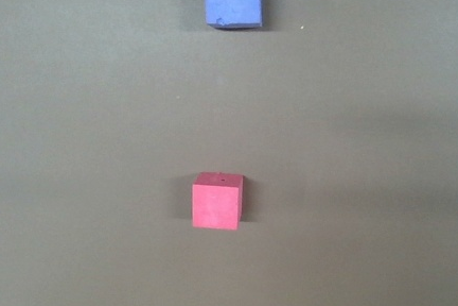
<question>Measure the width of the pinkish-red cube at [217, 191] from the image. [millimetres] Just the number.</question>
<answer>63</answer>
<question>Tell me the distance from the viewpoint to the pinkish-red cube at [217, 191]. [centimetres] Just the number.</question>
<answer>52.6</answer>
